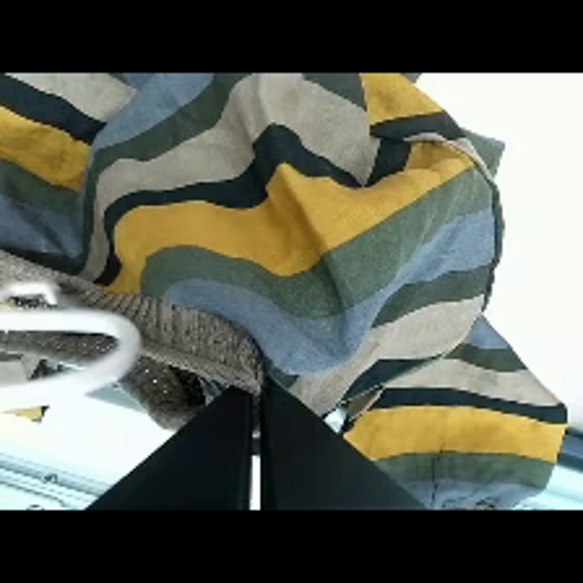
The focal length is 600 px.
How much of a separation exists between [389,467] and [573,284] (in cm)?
15.1

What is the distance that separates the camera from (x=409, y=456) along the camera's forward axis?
1.224 ft

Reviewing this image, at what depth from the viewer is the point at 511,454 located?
36.6 cm

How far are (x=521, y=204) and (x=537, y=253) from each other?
2.9cm

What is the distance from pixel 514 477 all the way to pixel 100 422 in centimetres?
27.3

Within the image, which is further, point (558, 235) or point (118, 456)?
point (118, 456)

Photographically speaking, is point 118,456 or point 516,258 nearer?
point 516,258

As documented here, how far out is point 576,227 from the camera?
0.299 metres

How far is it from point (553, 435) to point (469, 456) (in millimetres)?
49

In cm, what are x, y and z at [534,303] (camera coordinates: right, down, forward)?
(15.2, -1.0, 32.2)

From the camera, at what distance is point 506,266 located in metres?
0.315

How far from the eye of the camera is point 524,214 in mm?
300

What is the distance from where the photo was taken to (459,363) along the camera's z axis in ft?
1.143

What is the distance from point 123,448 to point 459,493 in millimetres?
228

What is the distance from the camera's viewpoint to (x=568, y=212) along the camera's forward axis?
0.296 m

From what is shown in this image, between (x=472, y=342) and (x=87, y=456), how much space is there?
0.277 metres

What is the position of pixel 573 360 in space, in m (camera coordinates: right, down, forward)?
(0.178, 0.021, 0.333)

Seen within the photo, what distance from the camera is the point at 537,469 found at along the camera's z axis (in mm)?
365

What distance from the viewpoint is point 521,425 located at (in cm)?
35.8

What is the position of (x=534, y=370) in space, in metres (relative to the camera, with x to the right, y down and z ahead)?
(0.161, 0.027, 0.341)

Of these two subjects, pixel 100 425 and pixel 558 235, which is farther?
pixel 100 425
